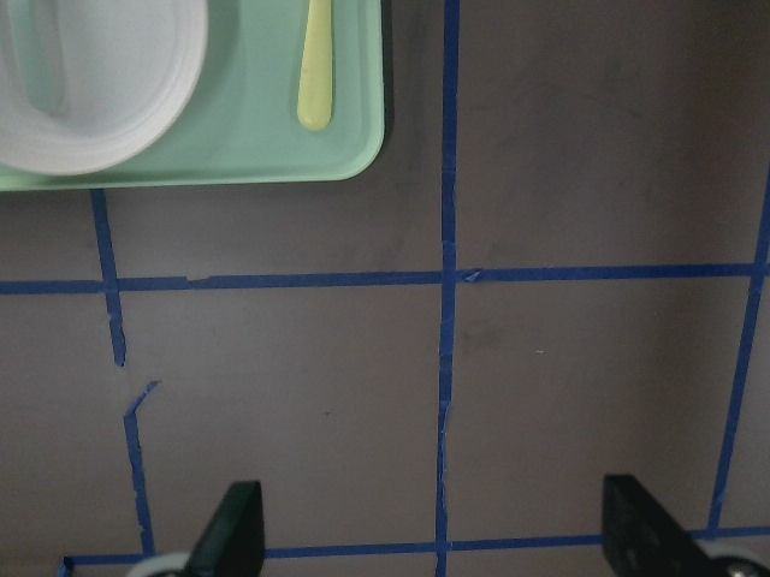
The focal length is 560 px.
The fork is to the right of the end effector, true?
Answer: Nope.
How far is the fork displaced vertically from the end effector's aim, in the end effector frame?
Answer: 7.1 inches up.
Given the gripper's current pointing direction, how far ahead of the fingertips is the fork?
Answer: About 8.5 inches.
